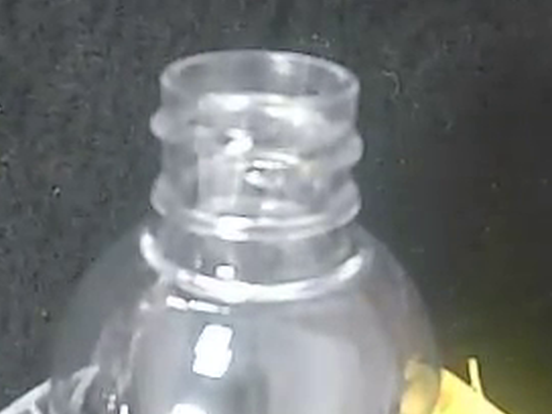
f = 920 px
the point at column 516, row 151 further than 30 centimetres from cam No.
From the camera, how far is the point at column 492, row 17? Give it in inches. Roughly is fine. Roughly 7 inches from the viewpoint.
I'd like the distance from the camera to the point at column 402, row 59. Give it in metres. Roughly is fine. Estimated at 0.18 metres.
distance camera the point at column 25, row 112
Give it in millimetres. It's 176 millimetres away.
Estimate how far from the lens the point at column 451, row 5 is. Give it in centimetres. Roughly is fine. That's 18 centimetres.
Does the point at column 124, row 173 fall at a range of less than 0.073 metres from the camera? No.
